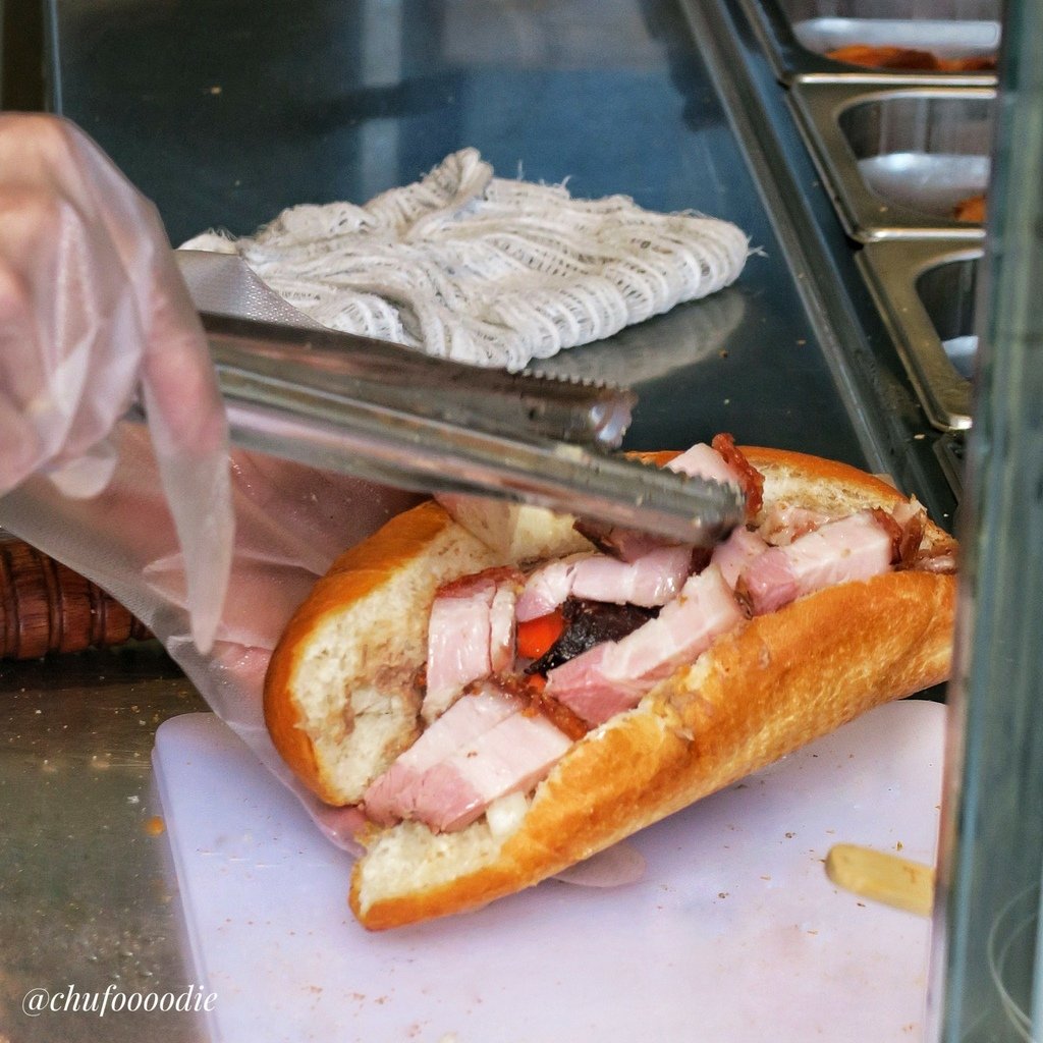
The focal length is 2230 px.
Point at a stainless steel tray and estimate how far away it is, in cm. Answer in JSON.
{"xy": [898, 154], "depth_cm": 111.3}
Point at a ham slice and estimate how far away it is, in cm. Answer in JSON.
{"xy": [647, 650], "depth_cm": 68.1}
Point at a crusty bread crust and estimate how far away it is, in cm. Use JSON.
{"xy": [672, 719], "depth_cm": 66.7}
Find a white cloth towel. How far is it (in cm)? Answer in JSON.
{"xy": [487, 265], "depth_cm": 93.6}
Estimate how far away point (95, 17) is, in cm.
122.6
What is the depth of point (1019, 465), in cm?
47.3
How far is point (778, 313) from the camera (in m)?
0.939
